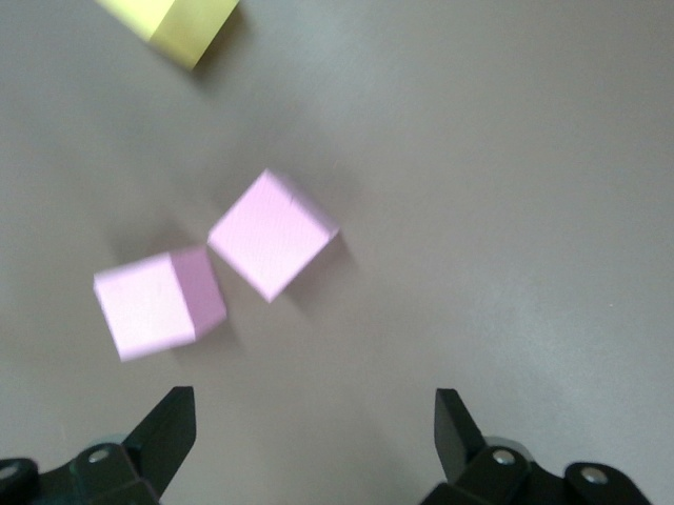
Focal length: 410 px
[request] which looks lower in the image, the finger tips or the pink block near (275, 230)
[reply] The finger tips.
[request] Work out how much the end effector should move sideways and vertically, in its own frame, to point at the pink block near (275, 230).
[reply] Left by 33 mm, up by 70 mm.
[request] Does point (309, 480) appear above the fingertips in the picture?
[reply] No.
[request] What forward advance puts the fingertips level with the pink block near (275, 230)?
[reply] About 111 mm.
